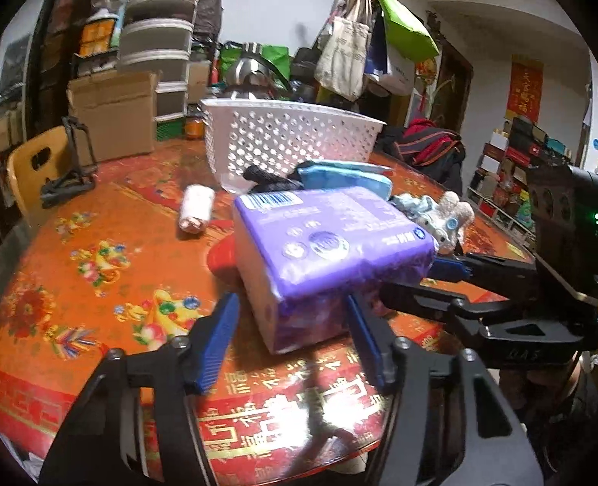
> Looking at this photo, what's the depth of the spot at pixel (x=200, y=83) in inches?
36.2 inches
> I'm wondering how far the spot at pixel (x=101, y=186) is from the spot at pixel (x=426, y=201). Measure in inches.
21.0 inches
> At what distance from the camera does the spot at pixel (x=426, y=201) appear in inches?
11.0 inches
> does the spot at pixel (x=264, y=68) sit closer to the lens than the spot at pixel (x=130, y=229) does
no
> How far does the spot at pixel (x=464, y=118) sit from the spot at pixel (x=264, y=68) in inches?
146.8 inches
